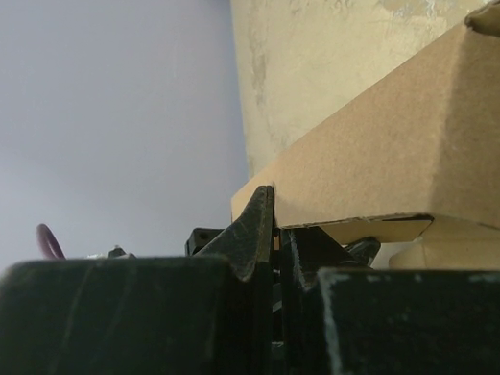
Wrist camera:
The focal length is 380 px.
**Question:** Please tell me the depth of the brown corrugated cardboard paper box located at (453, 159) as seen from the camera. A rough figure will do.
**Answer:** 6 centimetres

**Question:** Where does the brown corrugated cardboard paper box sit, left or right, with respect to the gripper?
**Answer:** right

